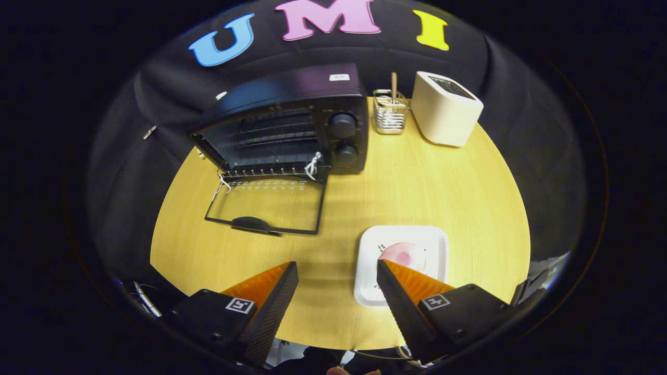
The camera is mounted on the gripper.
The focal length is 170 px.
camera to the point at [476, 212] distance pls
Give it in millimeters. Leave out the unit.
266
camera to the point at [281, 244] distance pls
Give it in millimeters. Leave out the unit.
297
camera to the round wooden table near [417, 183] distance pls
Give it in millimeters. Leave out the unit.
324
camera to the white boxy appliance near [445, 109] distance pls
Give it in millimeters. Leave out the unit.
261
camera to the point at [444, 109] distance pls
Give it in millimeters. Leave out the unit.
264
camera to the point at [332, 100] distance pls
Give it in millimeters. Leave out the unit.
188
